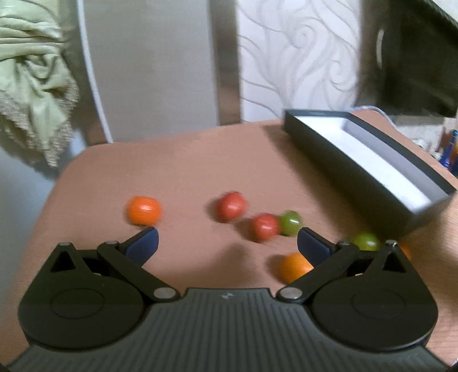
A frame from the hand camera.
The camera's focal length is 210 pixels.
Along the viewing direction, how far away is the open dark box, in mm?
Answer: 326 mm
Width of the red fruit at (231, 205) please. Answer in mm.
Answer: 38 mm
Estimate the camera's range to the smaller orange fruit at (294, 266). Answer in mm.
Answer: 172 mm
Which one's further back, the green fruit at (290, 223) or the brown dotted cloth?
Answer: The brown dotted cloth
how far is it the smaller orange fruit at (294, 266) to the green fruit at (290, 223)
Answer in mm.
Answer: 54 mm
